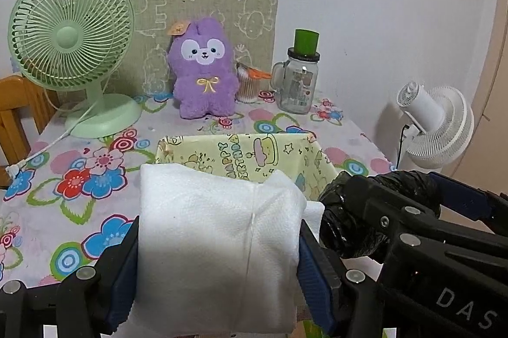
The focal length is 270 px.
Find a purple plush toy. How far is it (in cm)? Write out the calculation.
Pixel: (199, 57)
Edge pixels: (175, 73), (233, 64)
Size in pixels = √((233 − 175)² + (73 − 64)²) = 59 px
Actual size ≈ 12.1 cm
Distance from the camera = focal length × actual size ÷ size in pixels = 270 × 12.1 ÷ 59 = 55.4 cm
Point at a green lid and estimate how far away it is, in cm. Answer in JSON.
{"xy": [305, 39], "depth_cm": 49.8}
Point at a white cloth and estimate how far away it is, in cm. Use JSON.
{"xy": [218, 243], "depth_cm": 10.0}
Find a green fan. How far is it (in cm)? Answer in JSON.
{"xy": [71, 23], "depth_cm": 31.9}
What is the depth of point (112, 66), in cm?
41.6
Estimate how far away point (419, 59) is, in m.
0.700
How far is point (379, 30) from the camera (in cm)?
62.8
